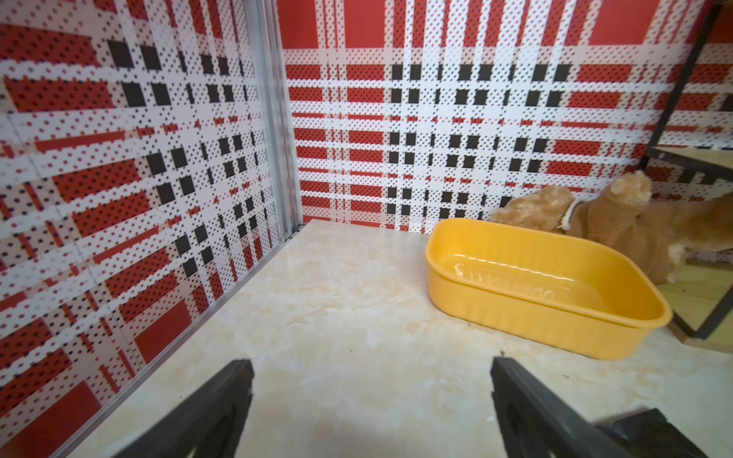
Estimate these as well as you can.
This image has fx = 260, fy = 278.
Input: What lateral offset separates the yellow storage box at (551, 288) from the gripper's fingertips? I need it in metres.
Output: right by 0.266 m
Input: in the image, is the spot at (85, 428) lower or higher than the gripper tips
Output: lower
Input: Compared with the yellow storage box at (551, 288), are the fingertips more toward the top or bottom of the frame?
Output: bottom
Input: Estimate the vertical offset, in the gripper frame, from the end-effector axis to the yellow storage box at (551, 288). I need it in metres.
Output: down by 0.157 m
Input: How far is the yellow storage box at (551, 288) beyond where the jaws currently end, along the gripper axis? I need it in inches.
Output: 9.2 in
